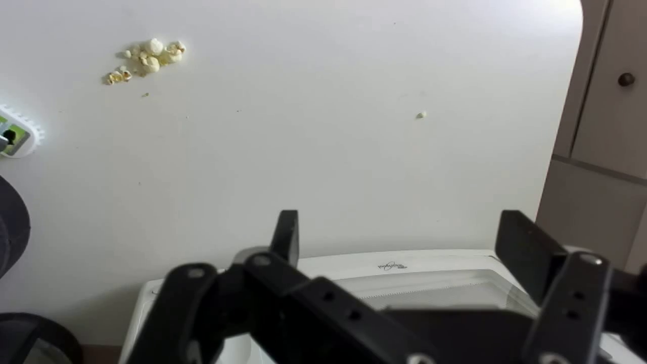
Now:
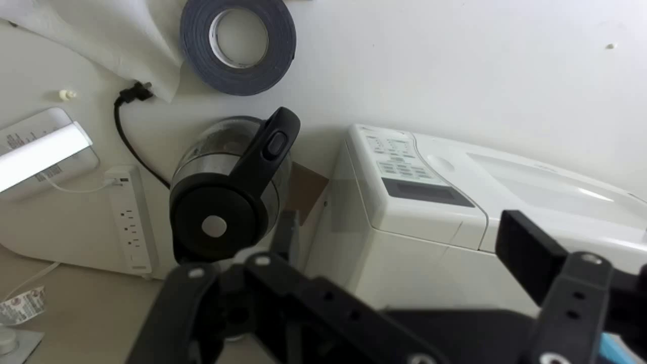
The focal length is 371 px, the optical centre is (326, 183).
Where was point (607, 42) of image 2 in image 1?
[415, 112]
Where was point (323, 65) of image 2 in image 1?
[76, 225]
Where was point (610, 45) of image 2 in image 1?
[420, 115]
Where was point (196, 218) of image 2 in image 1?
out of view
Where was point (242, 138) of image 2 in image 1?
out of view
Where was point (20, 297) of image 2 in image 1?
out of view
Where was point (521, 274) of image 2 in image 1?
on the gripper
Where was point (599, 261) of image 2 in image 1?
on the gripper
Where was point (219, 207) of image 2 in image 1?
out of view
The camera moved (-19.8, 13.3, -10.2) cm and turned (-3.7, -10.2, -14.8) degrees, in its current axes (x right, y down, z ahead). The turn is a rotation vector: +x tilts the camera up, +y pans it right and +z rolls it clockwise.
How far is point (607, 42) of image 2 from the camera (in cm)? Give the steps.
Match in image 1: (415, 112)
Lens distortion: small
With the camera's turn undone = (415, 112) rotated by (3.7, 10.2, 14.8) degrees = (510, 118)
Parallax in x = 510 − 607 = -97 px
Pixels from centre = 510 − 326 = 184 px
Depth = (focal length × move right − pixels from centre × move ahead) / parallax = (371 × (-19.8) − 184 × (-10.2)) / (-97) = (-7345.8 − (-1876.8)) / (-97) = -5469 / (-97) = 56.4 cm
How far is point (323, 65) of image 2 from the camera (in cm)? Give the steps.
Match in image 1: (76, 225)
Lens distortion: small
With the camera's turn undone = (76, 225) rotated by (3.7, 10.2, 14.8) degrees = (163, 147)
Parallax in x = 163 − 323 = -160 px
Pixels from centre = 163 − 326 = -163 px
Depth = (focal length × move right − pixels from centre × move ahead) / parallax = (371 × (-19.8) − (-163) × (-10.2)) / (-160) = (-7345.8 − 1662.6) / (-160) = -9008.4 / (-160) = 56.3 cm
